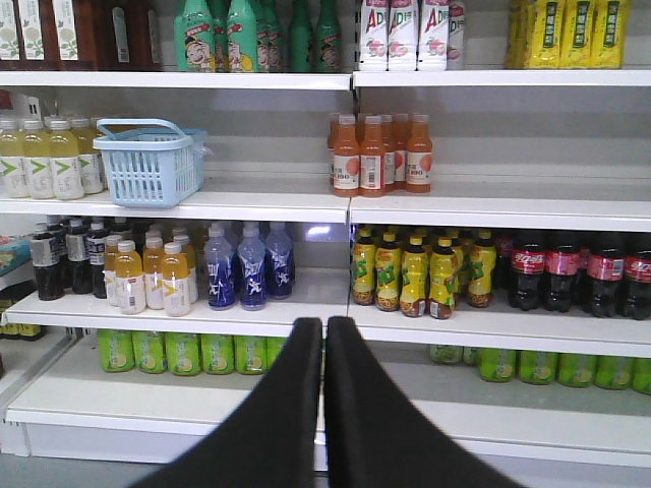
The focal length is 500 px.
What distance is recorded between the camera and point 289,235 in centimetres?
123.5

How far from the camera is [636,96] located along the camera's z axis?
4.358 ft

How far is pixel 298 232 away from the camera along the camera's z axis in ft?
4.435

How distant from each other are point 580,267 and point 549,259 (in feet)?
0.299

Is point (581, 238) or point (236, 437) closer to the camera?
point (236, 437)

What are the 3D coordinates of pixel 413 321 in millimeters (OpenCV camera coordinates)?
(195, 200, 1085)

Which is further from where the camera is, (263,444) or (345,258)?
(345,258)

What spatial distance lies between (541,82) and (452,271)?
418 millimetres

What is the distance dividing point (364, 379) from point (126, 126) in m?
1.457

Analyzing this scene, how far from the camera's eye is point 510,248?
131.6cm

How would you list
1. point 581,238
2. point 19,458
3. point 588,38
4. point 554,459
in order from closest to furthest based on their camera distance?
point 588,38 < point 554,459 < point 581,238 < point 19,458

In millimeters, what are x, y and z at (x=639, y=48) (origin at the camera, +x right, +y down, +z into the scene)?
(806, -463, 1283)

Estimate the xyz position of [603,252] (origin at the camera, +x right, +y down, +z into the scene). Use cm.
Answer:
(68.9, 5.7, 124.1)

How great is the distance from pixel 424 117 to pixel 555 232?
1.464 ft

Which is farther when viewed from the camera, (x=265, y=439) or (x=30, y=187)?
(x=30, y=187)

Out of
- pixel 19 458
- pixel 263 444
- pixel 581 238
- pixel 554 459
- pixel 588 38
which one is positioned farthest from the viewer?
pixel 19 458

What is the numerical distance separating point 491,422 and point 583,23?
890mm

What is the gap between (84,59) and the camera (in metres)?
1.161

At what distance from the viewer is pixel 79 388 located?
1420mm

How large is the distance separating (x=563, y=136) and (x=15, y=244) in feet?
5.243

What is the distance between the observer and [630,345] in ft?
3.815

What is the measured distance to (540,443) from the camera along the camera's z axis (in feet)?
3.950

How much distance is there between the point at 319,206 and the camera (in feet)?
3.371
